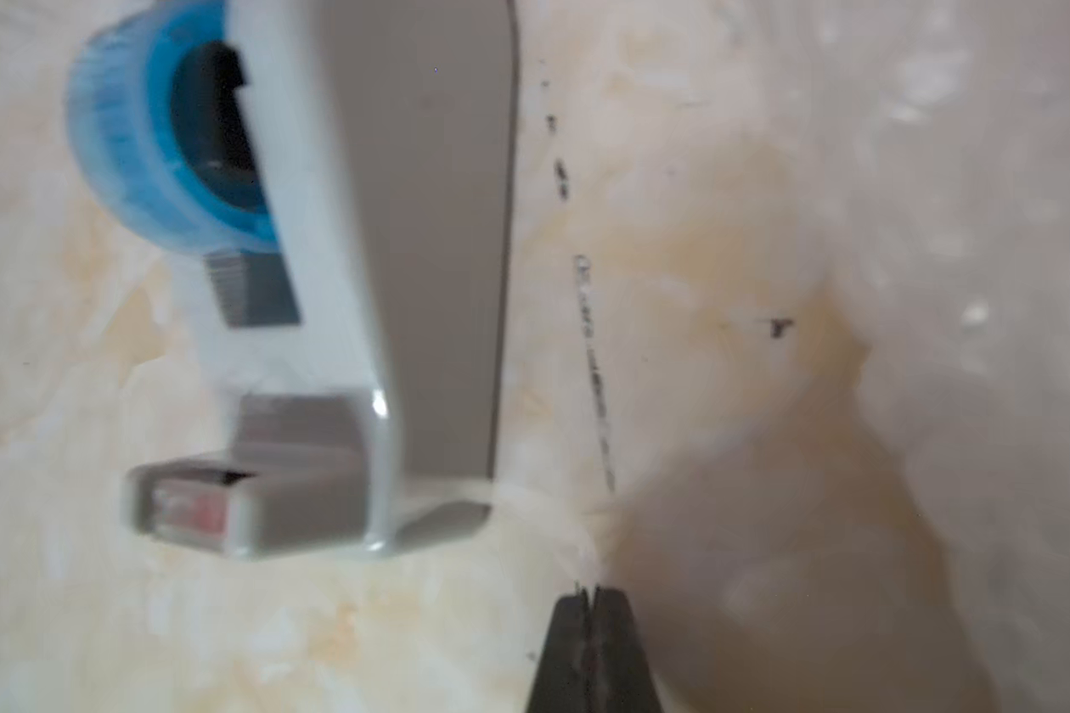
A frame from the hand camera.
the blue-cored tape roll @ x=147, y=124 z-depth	0.08 meters.
